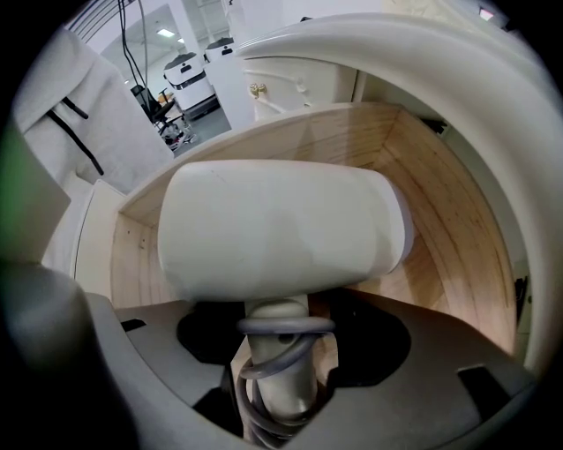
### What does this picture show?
A gripper's view of a white hair dryer with its cord wound around the handle, at an open wooden drawer.

### In this picture, how far from the camera is the surface at (293, 343)? (Unit: inches) Digits only.
2.4

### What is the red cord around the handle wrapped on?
The cord is grey, not red; it's wrapped around the hair dryer's handle.

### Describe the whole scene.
A white hair dryer with a grey cord wrapped around its handle is held between the gripper's fingers, over an open wooden drawer. A pale curved surface arches across the upper right, and white furniture surrounds the drawer. In the background at the upper left is a bright room with ceiling lights, a dark chair and some white equipment.

### the depth at the cream-white hair dryer near (282, 228)? (Unit: inches) Digits only.
2.2

